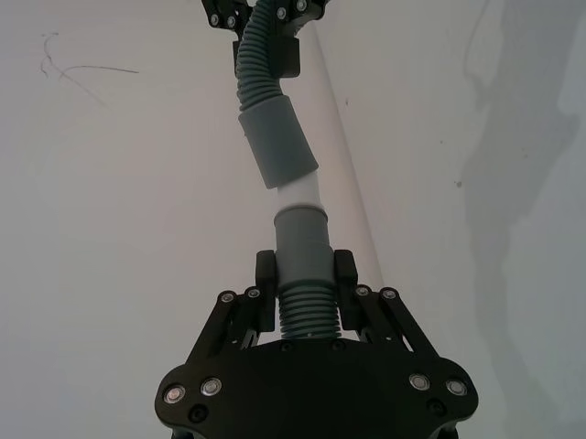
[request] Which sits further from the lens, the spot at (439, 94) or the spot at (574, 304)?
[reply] Given the spot at (574, 304) and the spot at (439, 94), the farther one from the lens is the spot at (439, 94).
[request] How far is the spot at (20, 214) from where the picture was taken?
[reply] Looking through the camera, the spot at (20, 214) is about 48.5 centimeters away.
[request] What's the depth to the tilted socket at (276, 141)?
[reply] Seen from the camera, the tilted socket at (276, 141) lies at a depth of 17.6 centimeters.
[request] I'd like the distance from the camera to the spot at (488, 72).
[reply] The camera depth at the spot at (488, 72) is 25.8 centimeters.
